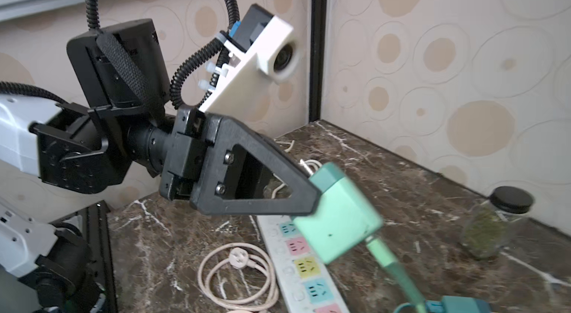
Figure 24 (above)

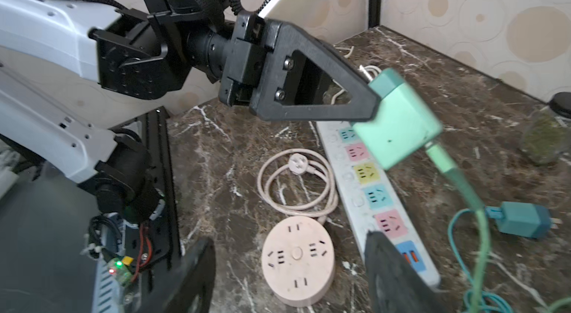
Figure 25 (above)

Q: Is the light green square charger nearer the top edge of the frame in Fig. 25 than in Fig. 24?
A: yes
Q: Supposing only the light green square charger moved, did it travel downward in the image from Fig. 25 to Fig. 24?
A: yes
